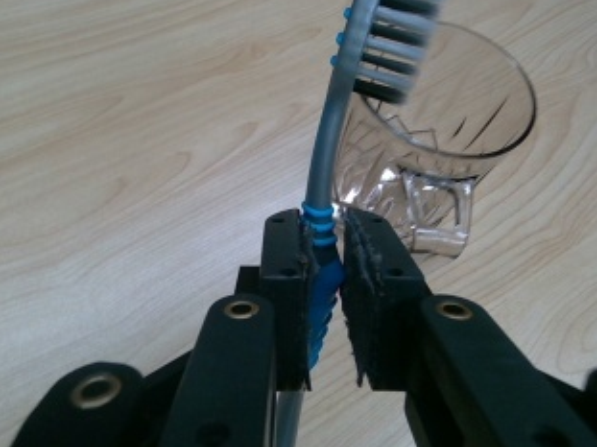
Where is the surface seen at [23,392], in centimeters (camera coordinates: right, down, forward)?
(-12.8, 7.9, 18.9)

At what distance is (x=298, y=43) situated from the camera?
31.9 centimetres

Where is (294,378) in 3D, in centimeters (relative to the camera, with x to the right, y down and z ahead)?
(-0.1, 3.1, 8.3)

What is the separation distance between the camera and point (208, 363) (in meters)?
0.060

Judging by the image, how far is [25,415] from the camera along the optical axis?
185mm

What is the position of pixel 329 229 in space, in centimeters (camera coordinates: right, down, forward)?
(0.7, 0.1, 10.4)

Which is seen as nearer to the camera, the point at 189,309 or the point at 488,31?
the point at 189,309

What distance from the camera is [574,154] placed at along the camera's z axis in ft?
0.995

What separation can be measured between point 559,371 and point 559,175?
0.441 feet

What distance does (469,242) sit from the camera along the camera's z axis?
25.9 cm

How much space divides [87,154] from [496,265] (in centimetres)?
25.7

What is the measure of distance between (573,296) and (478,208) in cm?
7.4

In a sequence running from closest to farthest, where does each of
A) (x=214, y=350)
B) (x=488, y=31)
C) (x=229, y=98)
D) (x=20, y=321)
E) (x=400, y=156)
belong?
(x=214, y=350) → (x=400, y=156) → (x=20, y=321) → (x=229, y=98) → (x=488, y=31)

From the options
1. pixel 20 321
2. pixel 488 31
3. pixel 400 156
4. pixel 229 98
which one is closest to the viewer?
pixel 400 156

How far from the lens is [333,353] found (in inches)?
8.55

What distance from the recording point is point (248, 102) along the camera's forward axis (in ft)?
0.937

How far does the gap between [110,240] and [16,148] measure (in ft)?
0.291

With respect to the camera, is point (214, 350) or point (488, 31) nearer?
point (214, 350)

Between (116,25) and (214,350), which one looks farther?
(116,25)

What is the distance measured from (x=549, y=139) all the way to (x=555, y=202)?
0.055 m

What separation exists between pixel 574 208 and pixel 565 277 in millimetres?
54

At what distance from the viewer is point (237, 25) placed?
12.53 inches

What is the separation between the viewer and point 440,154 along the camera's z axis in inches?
6.04
